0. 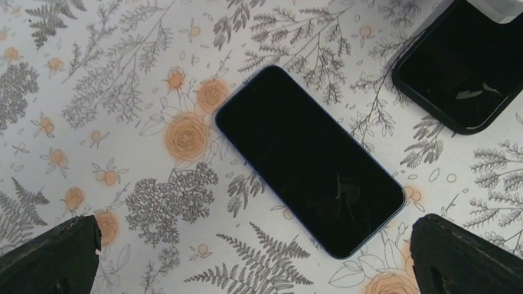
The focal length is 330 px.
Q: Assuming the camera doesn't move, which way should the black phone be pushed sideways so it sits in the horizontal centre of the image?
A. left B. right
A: A
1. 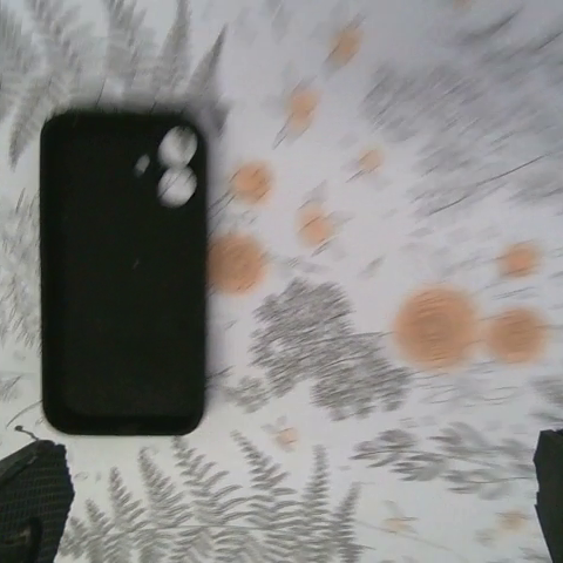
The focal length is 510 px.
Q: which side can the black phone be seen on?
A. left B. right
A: A
